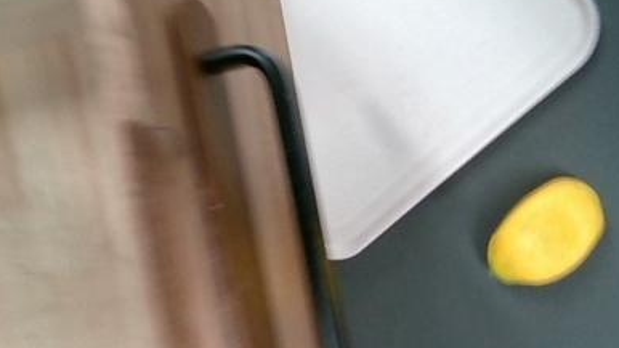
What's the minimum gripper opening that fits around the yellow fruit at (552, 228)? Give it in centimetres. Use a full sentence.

From the image, the width of the yellow fruit at (552, 228) is estimated at 5.7 cm.

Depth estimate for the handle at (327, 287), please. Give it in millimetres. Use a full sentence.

From where the picture was taken, the handle at (327, 287) is about 206 mm away.

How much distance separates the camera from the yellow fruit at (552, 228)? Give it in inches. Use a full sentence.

The yellow fruit at (552, 228) sits 16.4 in from the camera.

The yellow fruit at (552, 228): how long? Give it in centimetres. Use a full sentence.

The maximum extent of the yellow fruit at (552, 228) is roughly 8.5 cm.

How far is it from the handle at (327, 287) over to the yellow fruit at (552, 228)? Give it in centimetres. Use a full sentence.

Going straight from the handle at (327, 287) to the yellow fruit at (552, 228) covers 26.3 cm.

